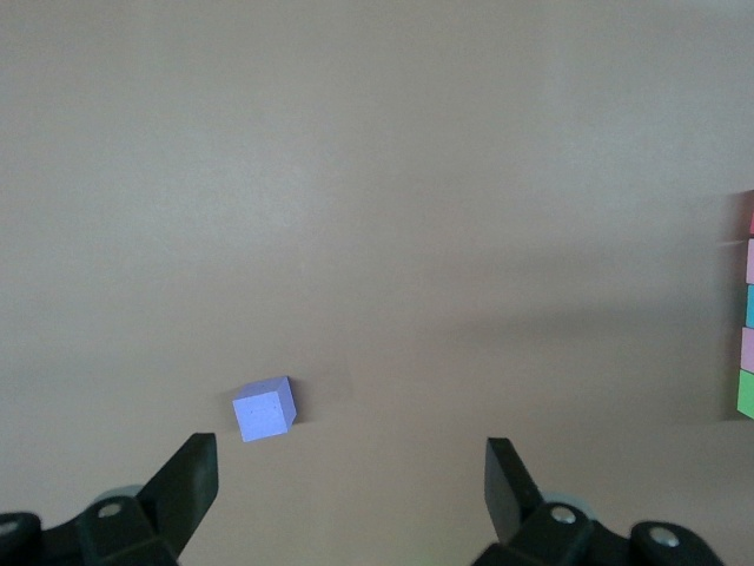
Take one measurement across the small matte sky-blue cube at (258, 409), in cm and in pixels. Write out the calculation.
True size ≈ 7.6 cm
Endpoints: (235, 415), (293, 402)
Size in the image = √((293 - 235)² + (415 - 402)²) = 59 px
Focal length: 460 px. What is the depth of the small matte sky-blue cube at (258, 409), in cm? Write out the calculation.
Depth = focal length × true size / size in the image = 460 × 7.6 / 59 = 59.3 cm
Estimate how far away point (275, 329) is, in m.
0.637
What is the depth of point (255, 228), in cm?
61.6
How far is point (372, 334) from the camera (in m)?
0.635
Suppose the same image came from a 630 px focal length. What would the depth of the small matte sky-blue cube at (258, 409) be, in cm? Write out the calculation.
Depth = focal length × true size / size in the image = 630 × 7.6 / 59 = 81.2 cm
